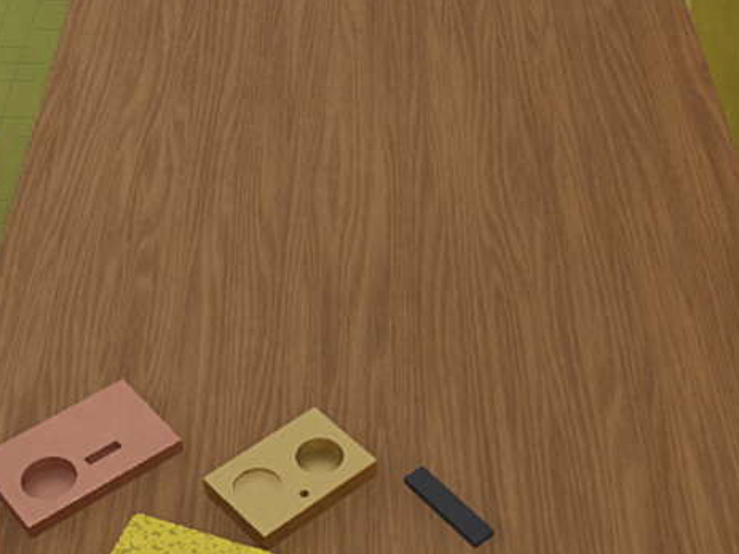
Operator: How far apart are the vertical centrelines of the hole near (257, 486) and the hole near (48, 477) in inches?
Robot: Around 5.8 inches.
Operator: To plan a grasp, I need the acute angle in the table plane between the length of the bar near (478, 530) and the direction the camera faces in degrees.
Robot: Around 39°.
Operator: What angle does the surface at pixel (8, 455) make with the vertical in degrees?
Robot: Around 90°.
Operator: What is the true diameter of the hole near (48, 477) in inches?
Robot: Around 1.5 inches.
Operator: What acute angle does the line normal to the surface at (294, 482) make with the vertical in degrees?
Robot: Around 1°.
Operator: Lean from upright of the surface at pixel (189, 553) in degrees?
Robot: Around 90°.
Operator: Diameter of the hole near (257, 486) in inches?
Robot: Around 1.3 inches.
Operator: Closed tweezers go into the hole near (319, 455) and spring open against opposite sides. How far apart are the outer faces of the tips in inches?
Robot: Around 1.3 inches.
